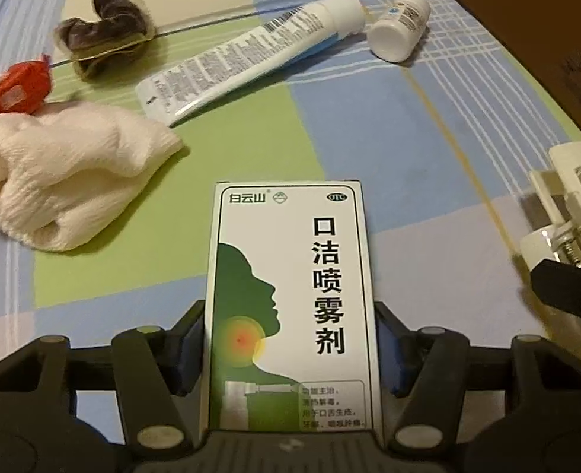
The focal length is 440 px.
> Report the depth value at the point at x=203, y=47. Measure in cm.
roughly 24.8 cm
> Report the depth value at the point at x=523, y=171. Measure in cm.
roughly 20.2 cm
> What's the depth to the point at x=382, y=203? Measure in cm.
roughly 19.7 cm
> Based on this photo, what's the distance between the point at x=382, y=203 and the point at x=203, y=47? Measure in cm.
roughly 14.7 cm
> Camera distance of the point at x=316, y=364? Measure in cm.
roughly 12.7 cm
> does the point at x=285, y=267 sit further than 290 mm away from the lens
no
